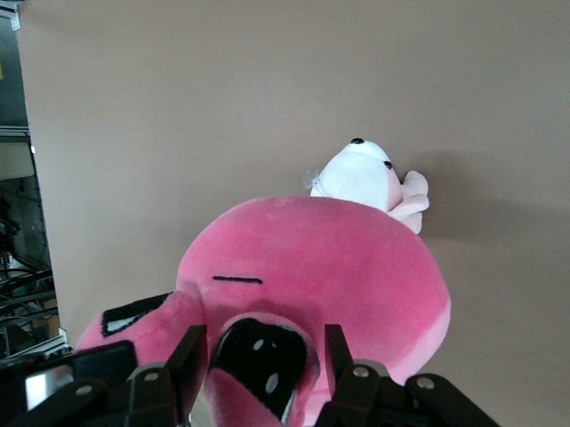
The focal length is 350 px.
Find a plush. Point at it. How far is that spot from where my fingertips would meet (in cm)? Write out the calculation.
Where the fingertips would meet: pixel (264, 340), depth ≈ 16.4 cm
Plush: pixel (359, 175), depth ≈ 37.0 cm
Forward = object depth - fingertip depth = 37.0 - 16.4 = 20.6 cm
Right of the fingertips ≈ 8.8 cm
Down from the fingertips ≈ -10.2 cm
Distance = sqrt(forward^2 + right^2 + down^2) = sqrt(20.6^2 + 8.8^2 + (-10.2)^2) = 24.6 cm
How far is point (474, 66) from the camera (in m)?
0.421
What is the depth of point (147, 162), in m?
0.832
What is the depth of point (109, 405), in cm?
10.6
